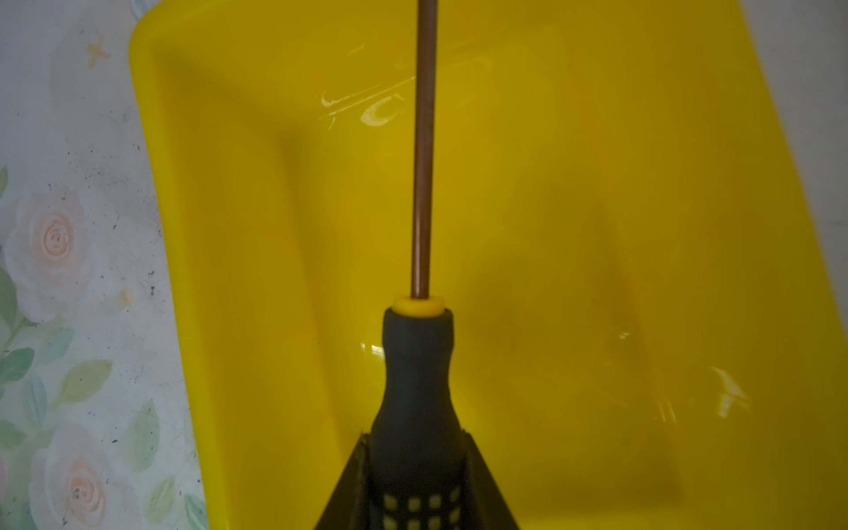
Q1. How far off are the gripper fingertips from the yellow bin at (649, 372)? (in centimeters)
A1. ~11.2 cm.

